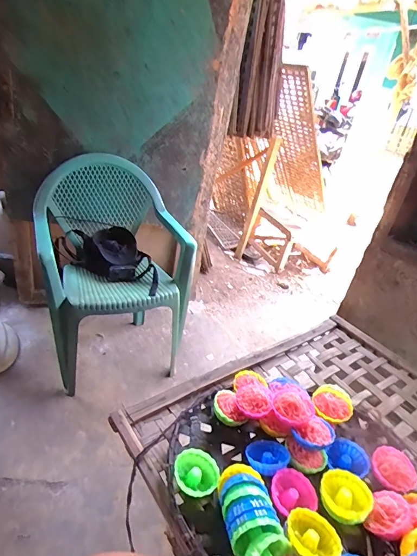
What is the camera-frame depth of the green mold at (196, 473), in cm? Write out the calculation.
Edge pixels: (196, 448), (196, 498)
Actual size parallel to the image plane ≈ 6.8 cm
Size in pixels = 498 - 448 = 50 px
Focal length ≈ 370 px
Depth = focal length · actual size / size in pixels = 370 · 6.8 / 50 = 50.3 cm
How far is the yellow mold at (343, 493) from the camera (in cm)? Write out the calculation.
Edge pixels: (346, 470), (346, 525)
Actual size parallel to the image plane ≈ 7.3 cm
Size in pixels = 525 - 470 = 55 px
Depth = focal length · actual size / size in pixels = 370 · 7.3 / 55 = 49.1 cm
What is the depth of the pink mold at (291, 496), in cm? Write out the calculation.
Edge pixels: (285, 467), (285, 518)
Actual size parallel to the image plane ≈ 6.9 cm
Size in pixels = 518 - 467 = 51 px
Depth = focal length · actual size / size in pixels = 370 · 6.9 / 51 = 50.1 cm
